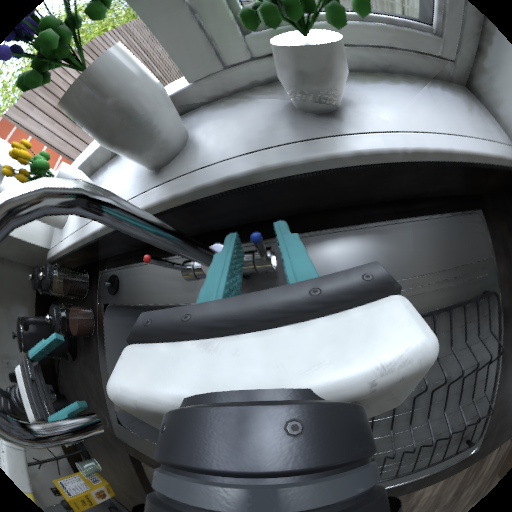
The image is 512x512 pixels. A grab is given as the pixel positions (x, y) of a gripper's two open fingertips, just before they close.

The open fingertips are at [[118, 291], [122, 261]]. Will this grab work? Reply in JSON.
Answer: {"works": false, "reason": "misses"}

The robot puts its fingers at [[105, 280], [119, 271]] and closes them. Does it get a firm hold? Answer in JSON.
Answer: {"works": false, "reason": "slips"}

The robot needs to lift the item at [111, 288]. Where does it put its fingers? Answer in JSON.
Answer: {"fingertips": [[111, 299], [115, 270]]}

